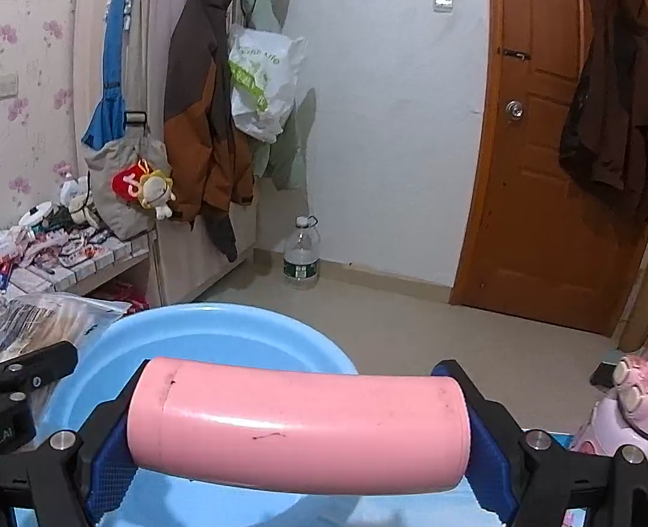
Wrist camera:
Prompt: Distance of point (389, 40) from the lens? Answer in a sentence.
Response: That's 1.292 m.

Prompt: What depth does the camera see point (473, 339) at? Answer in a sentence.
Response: It's about 1.422 m away.

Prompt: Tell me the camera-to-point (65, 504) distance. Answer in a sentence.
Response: I'd say 0.045 m.

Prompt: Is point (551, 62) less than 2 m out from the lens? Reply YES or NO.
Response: YES

